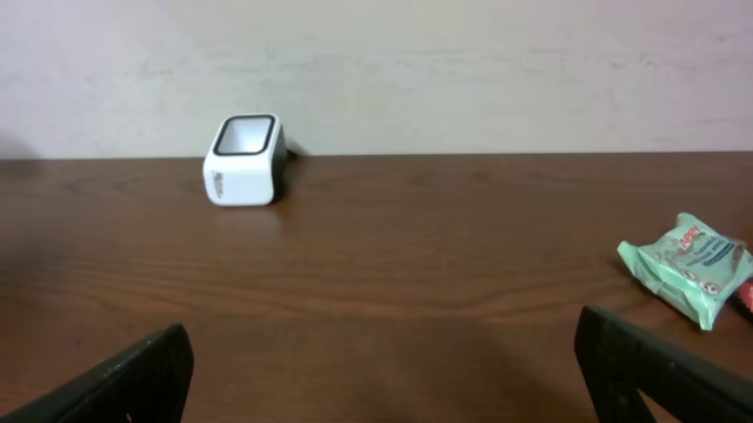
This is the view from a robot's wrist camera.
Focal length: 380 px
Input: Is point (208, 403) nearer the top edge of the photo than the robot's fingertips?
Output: No.
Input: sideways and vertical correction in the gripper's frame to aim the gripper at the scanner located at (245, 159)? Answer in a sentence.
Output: The sideways and vertical offset from the gripper's axis to the scanner located at (245, 159) is 15.6 cm to the left and 6.3 cm down.
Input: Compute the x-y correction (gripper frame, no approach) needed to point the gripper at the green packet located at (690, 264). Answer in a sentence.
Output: Move 25.9 cm to the right and 9.9 cm down.
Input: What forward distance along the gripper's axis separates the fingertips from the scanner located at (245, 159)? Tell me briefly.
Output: About 36.8 cm.
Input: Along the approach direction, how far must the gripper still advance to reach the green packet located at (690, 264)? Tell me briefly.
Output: 19.4 cm or so.
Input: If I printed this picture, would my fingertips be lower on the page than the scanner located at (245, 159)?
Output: Yes.
